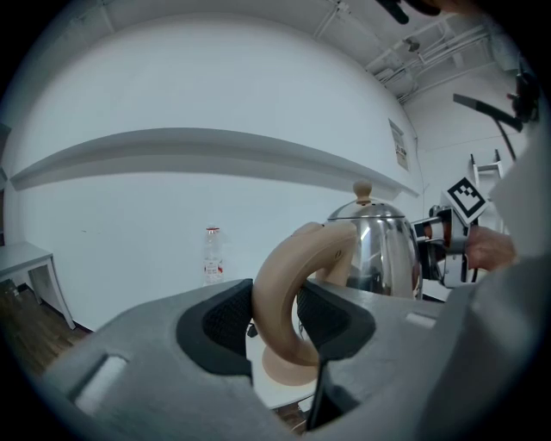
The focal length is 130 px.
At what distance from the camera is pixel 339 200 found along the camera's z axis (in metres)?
0.839

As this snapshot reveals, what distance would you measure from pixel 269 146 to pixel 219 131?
248 mm

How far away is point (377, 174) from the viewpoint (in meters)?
0.810

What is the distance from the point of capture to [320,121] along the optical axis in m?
0.604

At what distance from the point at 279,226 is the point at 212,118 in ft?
2.005

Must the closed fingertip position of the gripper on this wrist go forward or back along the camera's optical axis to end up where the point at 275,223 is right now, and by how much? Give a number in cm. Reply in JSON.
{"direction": "forward", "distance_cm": 59.5}

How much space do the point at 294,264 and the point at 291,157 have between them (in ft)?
2.376

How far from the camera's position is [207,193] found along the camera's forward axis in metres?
0.586

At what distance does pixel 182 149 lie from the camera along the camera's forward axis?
528mm

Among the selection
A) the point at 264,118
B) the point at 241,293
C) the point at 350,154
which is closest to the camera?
the point at 241,293

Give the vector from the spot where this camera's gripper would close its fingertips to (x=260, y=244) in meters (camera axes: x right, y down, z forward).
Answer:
(-0.091, 0.079, 0.576)

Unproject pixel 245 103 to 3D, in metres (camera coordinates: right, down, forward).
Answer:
(-0.138, -0.534, 0.475)

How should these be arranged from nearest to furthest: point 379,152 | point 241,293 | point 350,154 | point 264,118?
point 241,293
point 264,118
point 350,154
point 379,152

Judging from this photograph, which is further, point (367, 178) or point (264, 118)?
point (367, 178)

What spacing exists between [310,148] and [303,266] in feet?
2.133

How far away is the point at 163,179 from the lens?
50.9cm

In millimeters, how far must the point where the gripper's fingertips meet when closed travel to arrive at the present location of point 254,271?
634

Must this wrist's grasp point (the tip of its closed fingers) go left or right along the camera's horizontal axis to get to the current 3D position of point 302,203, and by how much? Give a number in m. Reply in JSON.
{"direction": "right", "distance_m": 0.149}

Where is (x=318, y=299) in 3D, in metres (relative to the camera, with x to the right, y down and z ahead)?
(0.030, 0.056, 0.080)

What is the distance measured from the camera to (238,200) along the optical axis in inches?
25.05

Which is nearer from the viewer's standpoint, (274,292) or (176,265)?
(274,292)

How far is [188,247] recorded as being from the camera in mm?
567

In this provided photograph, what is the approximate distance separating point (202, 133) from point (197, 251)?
549 millimetres

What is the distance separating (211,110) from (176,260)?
72.3 centimetres

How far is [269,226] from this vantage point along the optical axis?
2.286 ft

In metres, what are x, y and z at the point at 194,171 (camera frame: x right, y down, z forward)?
(-0.402, -0.235, 0.558)

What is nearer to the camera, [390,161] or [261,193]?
[261,193]
